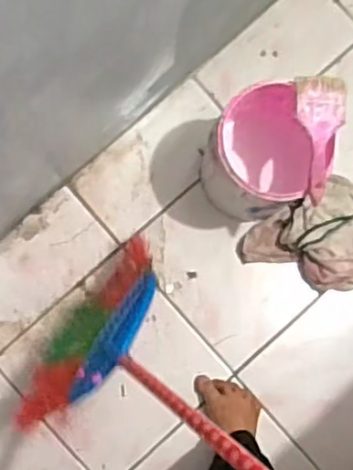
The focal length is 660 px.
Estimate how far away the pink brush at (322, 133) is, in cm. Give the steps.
Edge pixels: (310, 76), (316, 204)
True size across the view ≈ 18.4 cm
Size in the image = √((316 - 310)² + (204 - 76)²) = 128 px
Depth = focal length · true size / size in the image = 660 · 18.4 / 128 = 94.9 cm
